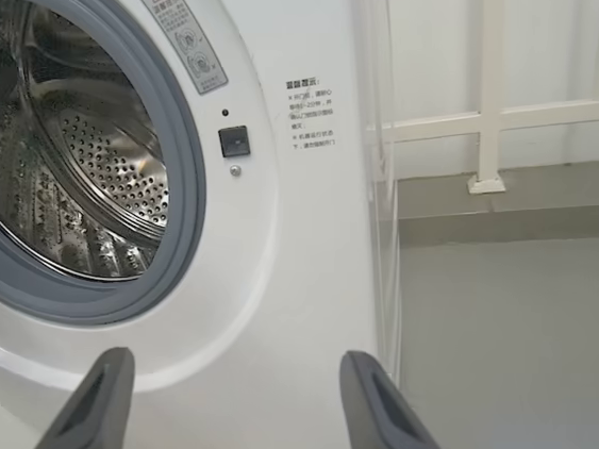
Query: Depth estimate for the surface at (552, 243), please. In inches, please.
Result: 44.2 in.
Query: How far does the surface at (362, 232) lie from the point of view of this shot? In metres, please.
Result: 0.390 m.
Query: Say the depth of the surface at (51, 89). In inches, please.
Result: 28.2 in.
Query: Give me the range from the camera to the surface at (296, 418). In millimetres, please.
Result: 479 mm.
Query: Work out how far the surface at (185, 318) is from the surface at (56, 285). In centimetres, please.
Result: 16.0 cm.
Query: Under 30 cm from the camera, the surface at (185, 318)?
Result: No.
